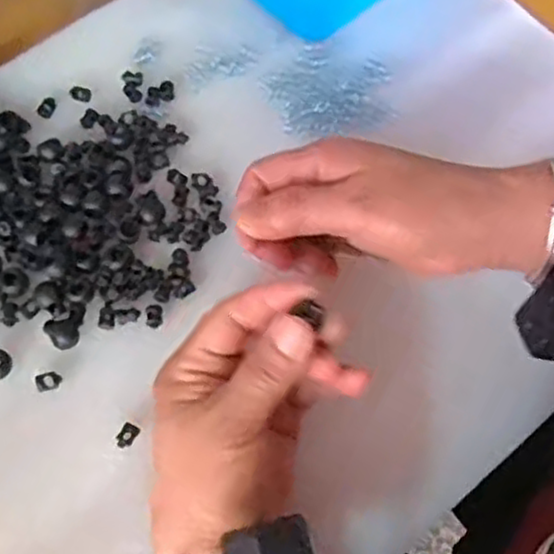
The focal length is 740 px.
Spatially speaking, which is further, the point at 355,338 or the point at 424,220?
the point at 355,338

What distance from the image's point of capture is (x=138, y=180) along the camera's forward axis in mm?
434

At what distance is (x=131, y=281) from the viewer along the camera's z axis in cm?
40.4

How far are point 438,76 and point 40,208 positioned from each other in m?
0.263

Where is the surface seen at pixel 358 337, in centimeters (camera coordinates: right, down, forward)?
(4.3, 3.2, 39.0)

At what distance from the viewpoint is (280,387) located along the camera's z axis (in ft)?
1.000

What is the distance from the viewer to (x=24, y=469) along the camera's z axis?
1.184 feet

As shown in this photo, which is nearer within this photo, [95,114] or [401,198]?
[401,198]

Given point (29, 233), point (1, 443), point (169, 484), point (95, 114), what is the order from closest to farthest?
point (169, 484) < point (1, 443) < point (29, 233) < point (95, 114)

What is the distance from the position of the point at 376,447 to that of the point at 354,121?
19.9 centimetres

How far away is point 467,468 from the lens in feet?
1.232

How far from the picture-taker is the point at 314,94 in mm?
461

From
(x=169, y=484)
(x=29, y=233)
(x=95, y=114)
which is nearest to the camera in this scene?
(x=169, y=484)

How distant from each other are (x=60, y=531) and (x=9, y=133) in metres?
0.231

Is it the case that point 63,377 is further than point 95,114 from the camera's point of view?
No

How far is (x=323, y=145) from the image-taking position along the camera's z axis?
35.8cm

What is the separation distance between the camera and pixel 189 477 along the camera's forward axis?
309 mm

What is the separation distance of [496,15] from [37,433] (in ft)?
1.304

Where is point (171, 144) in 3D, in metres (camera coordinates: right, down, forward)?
(-0.063, -0.079, 0.445)

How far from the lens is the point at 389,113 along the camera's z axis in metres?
0.462

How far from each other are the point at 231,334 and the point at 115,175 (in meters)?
0.153

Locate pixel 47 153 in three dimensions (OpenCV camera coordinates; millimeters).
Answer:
(-134, -72, 435)

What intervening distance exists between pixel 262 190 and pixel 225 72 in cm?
14.2
